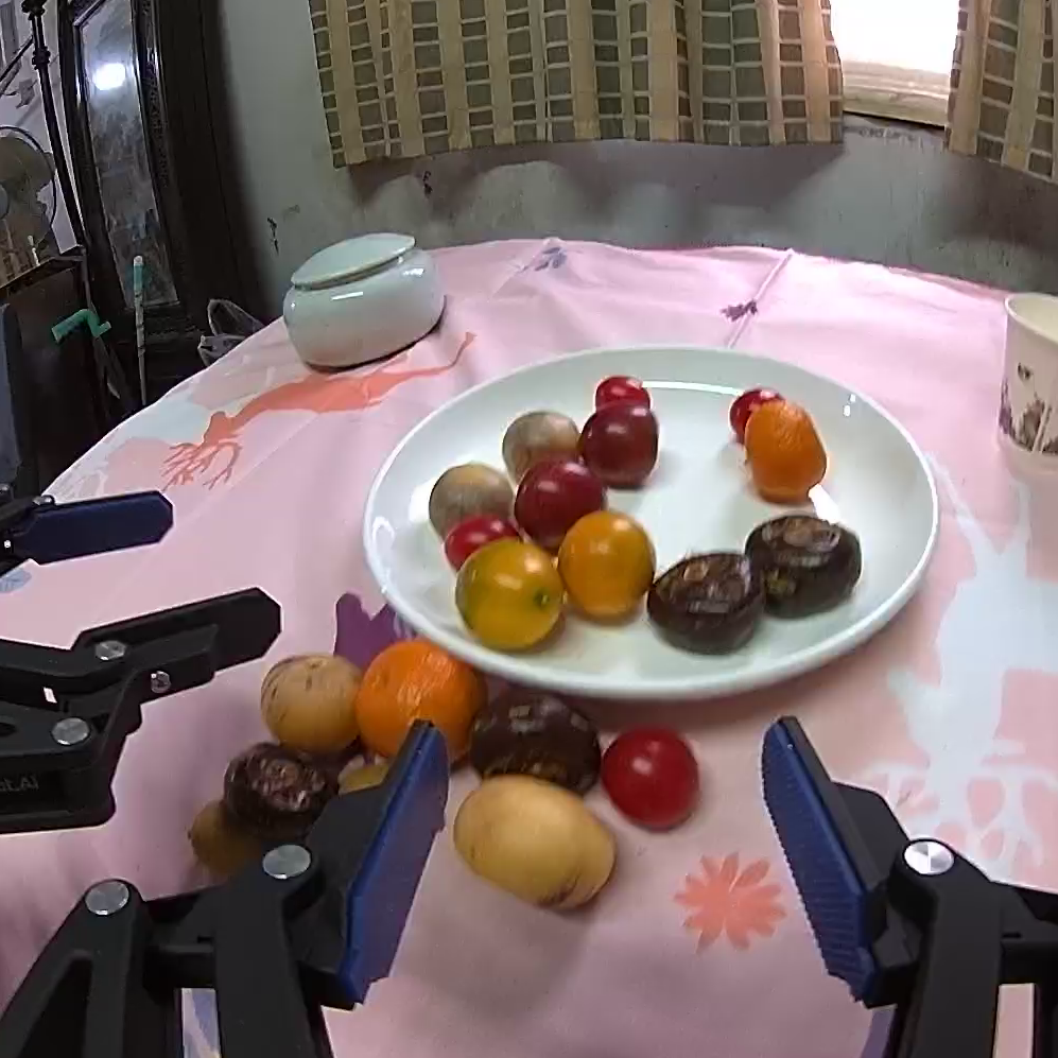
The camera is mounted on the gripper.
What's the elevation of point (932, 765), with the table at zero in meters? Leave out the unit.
0.00
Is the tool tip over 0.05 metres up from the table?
yes
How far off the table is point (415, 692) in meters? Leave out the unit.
0.04
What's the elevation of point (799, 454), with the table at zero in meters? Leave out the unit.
0.03
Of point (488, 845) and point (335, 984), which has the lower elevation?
point (488, 845)
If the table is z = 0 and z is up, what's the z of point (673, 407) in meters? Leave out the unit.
0.00
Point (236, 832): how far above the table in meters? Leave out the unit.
0.02
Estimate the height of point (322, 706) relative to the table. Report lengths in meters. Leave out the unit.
0.03
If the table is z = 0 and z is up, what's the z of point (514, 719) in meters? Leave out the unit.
0.03
